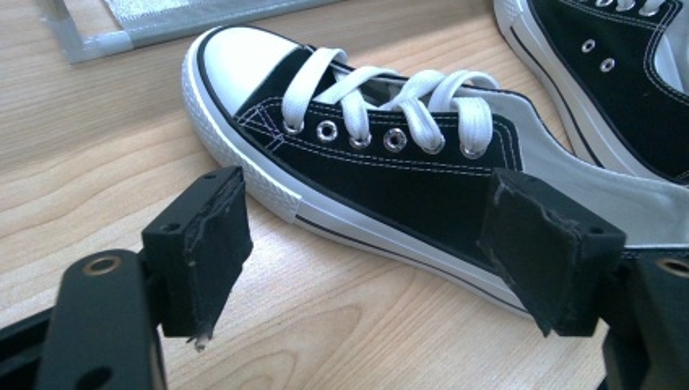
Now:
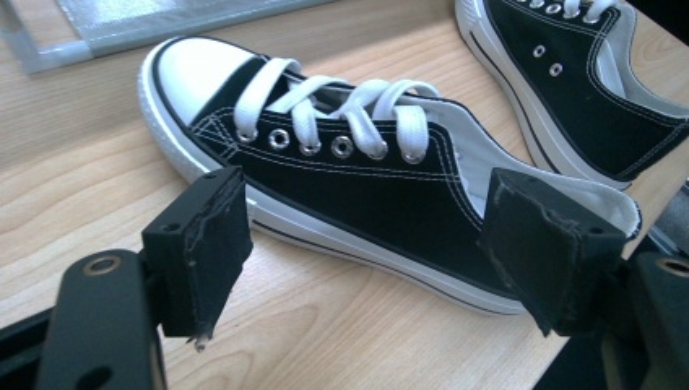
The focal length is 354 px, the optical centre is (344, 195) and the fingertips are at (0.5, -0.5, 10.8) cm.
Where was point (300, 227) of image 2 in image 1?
[345, 223]
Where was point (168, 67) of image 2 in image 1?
[213, 56]
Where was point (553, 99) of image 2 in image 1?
[603, 96]
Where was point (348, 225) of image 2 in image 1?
[397, 221]
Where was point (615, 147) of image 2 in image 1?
[676, 147]
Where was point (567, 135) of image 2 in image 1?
[619, 134]
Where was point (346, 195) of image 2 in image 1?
[397, 191]
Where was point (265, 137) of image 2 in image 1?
[313, 129]
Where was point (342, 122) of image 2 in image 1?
[395, 114]
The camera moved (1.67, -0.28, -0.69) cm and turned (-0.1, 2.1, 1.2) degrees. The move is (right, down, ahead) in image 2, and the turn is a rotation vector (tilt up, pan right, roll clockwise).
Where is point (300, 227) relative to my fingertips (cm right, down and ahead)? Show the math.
In image 1: (345, 223)
Lens distortion: small
With the camera's turn undone = (345, 223) rotated by (0.1, -2.1, -1.2) degrees = (333, 223)
Parallax in x = 333 − 300 = 33 px
Pixels from centre = 333 − 344 = -11 px
Depth = (focal length × move right − pixels from centre × move ahead) ÷ parallax = (354 × 1.67 − (-11) × (-0.69)) ÷ 33 = (591.18 − 7.59) ÷ 33 = 583.59 ÷ 33 = 17.7 cm
Right of the camera = (x − centre x) × depth ÷ focal length = (300 − 344) × 17.7 ÷ 354 = -2.2 cm
Down from the camera = (y − centre y) × depth ÷ focal length = (227 − 195) × 17.7 ÷ 354 = 1.6 cm
Offset = (right, down, depth) − fingertips = (-2.2, 1.6, 17.7) − (0.5, -0.5, 10.8) = (-2.7, 2.1, 6.9) cm
Between the fingers? no
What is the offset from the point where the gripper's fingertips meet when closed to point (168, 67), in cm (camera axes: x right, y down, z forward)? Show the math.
In image 1: (213, 56)
Lens distortion: small
With the camera's turn undone = (213, 56) rotated by (0.1, -2.1, -1.2) degrees = (195, 56)
Parallax in x = 195 − 168 = 27 px
Pixels from centre = 195 − 344 = -149 px
Depth = (focal length × move right − pixels from centre × move ahead) ÷ parallax = (354 × 1.67 − (-149) × (-0.69)) ÷ 27 = (591.18 − 102.81) ÷ 27 = 488.37 ÷ 27 = 18.1 cm
Right of the camera = (x − centre x) × depth ÷ focal length = (168 − 344) × 18.1 ÷ 354 = -9.0 cm
Down from the camera = (y − centre y) × depth ÷ focal length = (67 − 195) × 18.1 ÷ 354 = -6.5 cm
Offset = (right, down, depth) − fingertips = (-9.0, -6.5, 18.1) − (0.5, -0.5, 10.8) = (-9.5, -6.0, 7.3) cm
Between the fingers? no
